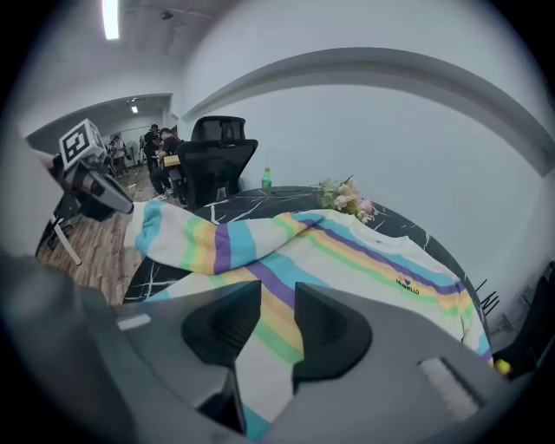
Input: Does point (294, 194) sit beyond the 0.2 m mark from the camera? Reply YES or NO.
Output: YES
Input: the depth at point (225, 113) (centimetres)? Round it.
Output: That's 129 cm.
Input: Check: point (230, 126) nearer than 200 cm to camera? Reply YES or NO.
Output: YES
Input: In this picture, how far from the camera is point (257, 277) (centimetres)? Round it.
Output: It's 17 cm away.
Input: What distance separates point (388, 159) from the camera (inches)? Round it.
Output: Maybe 22 in.
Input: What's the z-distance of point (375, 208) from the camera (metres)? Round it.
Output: It's roughly 0.44 m from the lens.
